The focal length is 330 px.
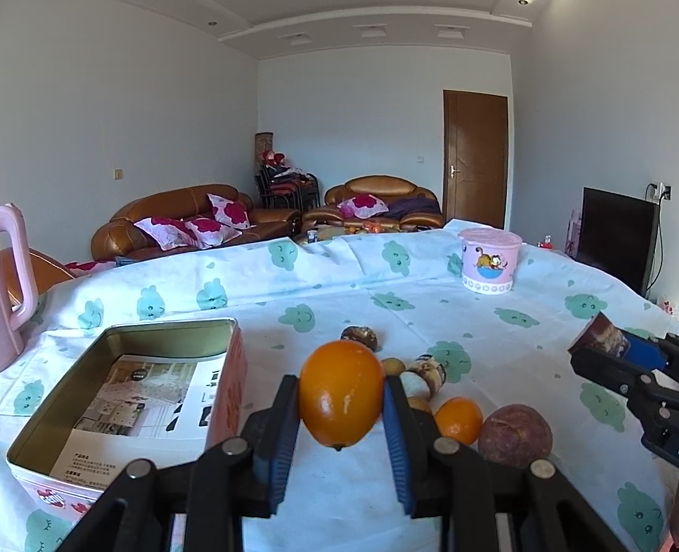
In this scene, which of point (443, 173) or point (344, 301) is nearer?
point (344, 301)

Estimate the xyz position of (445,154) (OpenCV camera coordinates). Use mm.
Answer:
(1388, -1632, 3922)

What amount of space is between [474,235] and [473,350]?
8.82 inches

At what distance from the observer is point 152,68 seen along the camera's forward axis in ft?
7.466

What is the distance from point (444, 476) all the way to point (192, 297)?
419 mm

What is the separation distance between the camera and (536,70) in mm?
2640

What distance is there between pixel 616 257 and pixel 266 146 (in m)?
4.322

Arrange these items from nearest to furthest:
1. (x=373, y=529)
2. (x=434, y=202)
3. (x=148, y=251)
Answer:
(x=373, y=529), (x=148, y=251), (x=434, y=202)

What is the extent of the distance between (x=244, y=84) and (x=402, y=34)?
7.276ft

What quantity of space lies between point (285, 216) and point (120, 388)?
10.941 feet

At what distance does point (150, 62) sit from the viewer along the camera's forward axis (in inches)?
88.15

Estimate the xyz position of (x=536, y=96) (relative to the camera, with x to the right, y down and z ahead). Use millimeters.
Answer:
(2228, -2114, 2801)

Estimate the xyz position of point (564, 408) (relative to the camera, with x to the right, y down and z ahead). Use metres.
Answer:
(0.191, 0.108, 0.209)

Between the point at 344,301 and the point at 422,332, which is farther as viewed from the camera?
the point at 344,301

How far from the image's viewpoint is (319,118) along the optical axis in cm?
411.4

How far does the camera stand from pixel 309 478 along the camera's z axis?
0.173m

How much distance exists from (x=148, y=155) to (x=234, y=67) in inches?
79.01

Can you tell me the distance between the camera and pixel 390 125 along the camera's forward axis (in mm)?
3947

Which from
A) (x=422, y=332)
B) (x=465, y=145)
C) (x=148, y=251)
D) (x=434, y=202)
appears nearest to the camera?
(x=422, y=332)

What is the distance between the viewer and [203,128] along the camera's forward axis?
3202 millimetres

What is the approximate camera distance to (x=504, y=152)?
3732mm

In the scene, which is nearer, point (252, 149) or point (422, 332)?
point (422, 332)

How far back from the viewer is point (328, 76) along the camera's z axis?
3923mm
